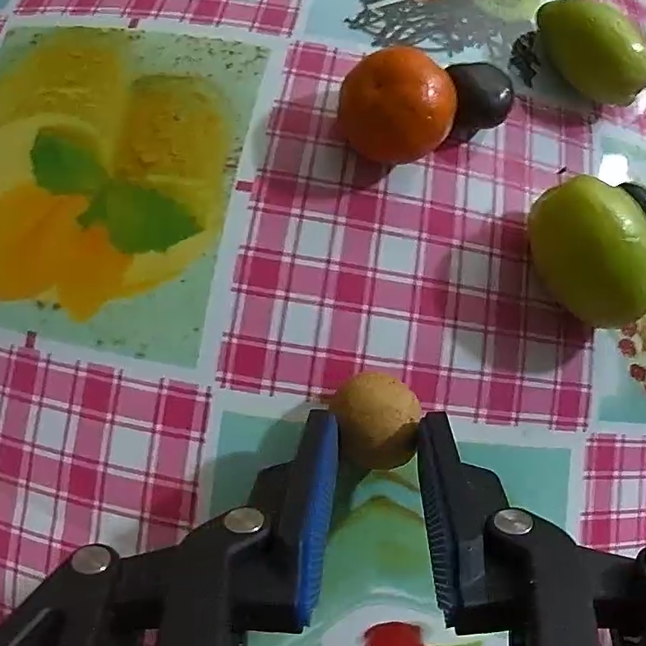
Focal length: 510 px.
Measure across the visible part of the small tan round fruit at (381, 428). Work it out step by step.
True size ≈ 2.7 cm
Edge pixels: (364, 372), (393, 468)
Size in the image = √((393 − 364)² + (468 − 372)²) = 100 px
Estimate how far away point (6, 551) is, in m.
0.113
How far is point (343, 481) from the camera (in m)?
0.141
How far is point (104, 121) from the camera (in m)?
0.149
